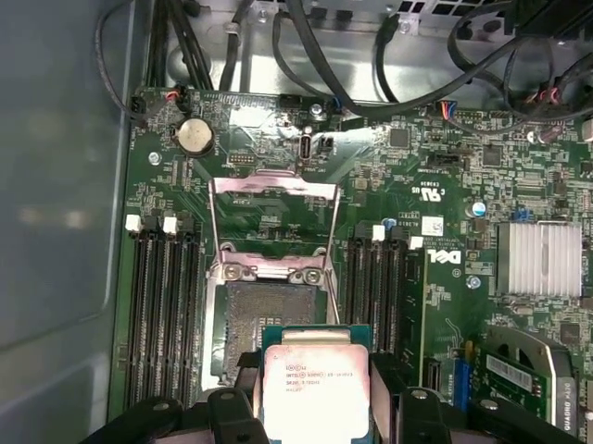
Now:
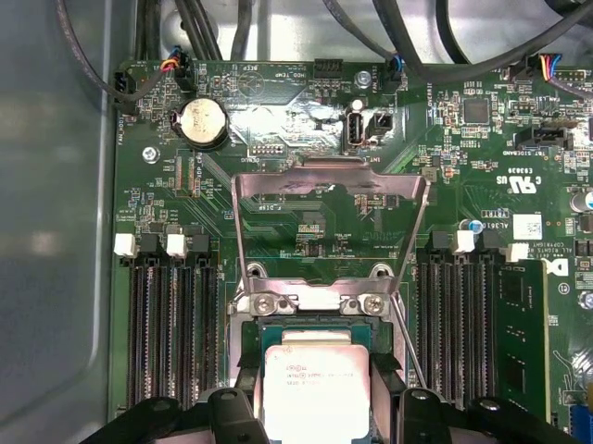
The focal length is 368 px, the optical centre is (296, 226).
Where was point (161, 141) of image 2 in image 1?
[163, 149]
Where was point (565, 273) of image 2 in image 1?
[458, 261]
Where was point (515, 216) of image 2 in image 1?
[424, 218]
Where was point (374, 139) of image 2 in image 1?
[322, 155]
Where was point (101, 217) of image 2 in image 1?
[116, 203]
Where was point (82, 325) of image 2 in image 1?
[99, 279]
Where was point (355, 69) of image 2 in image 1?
[310, 102]
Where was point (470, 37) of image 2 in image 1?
[403, 80]
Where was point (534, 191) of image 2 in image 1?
[439, 199]
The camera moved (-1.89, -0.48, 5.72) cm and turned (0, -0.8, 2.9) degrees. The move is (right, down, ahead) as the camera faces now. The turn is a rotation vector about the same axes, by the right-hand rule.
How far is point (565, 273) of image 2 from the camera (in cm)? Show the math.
Match in image 1: (458, 261)
Lens distortion: small
With the camera's turn undone = (458, 261) rotated by (0, 0.8, -2.9) degrees = (466, 253)
Disparity in x = 466 - 565 = -99 px
Pixels from centre = 466 - 296 = 170 px
Depth = (focal length * move right - pixels from centre * move ahead) / disparity = (368 * (-1.89) - 170 * 5.72) / (-99) = (-695.52 - 972.4) / (-99) = -1667.92 / (-99) = 16.8 cm
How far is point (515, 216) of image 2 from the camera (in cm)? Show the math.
Match in image 1: (424, 218)
Lens distortion: small
With the camera's turn undone = (424, 218) rotated by (0, 0.8, -2.9) degrees = (429, 211)
Disparity in x = 429 - 515 = -86 px
Pixels from centre = 429 - 296 = 133 px
Depth = (focal length * move right - pixels from centre * move ahead) / disparity = (368 * (-1.89) - 133 * 5.72) / (-86) = (-695.52 - 760.76) / (-86) = -1456.28 / (-86) = 16.9 cm
